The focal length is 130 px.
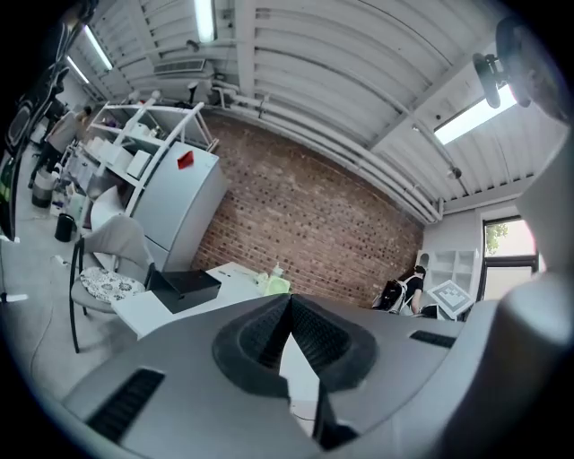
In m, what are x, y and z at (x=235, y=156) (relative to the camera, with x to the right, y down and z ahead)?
(-0.719, -0.951, 1.611)

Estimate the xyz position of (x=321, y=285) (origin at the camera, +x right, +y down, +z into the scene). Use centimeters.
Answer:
(40.2, 72.8, 160.8)

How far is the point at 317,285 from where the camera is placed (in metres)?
1.598

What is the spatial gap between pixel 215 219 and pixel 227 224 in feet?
0.522

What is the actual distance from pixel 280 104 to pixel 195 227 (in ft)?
6.679

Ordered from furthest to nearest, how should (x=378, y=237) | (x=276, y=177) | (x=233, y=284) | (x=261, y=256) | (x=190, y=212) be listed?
(x=378, y=237) > (x=276, y=177) > (x=261, y=256) > (x=190, y=212) > (x=233, y=284)

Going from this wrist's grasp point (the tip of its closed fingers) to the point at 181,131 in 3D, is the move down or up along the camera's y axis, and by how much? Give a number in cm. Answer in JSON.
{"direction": "up", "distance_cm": 97.8}

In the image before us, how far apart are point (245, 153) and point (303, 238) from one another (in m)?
1.365

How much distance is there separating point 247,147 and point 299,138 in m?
0.705

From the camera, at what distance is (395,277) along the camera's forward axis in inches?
72.23

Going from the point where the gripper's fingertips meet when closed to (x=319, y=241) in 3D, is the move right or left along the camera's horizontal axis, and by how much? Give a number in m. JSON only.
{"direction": "right", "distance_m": 0.370}

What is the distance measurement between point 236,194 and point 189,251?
0.826 meters

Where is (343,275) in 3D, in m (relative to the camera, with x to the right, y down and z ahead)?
(0.708, 0.635, 1.674)

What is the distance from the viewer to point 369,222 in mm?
1845

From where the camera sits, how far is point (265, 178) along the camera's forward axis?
64.74 inches

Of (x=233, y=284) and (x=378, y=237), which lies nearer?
(x=233, y=284)

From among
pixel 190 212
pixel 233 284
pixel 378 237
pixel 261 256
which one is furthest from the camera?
pixel 378 237

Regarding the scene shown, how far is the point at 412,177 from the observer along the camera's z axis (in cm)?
174.6

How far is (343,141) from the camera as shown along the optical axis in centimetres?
142.4

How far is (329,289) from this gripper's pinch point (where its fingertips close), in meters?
1.755

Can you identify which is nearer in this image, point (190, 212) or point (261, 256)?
point (190, 212)

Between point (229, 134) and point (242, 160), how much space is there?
51.1 centimetres

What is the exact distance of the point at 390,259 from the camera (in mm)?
1850

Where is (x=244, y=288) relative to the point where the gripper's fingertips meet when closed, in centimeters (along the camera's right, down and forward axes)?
(-29.6, 33.2, 68.9)

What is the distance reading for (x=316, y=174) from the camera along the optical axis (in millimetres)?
1780

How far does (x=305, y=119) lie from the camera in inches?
53.38
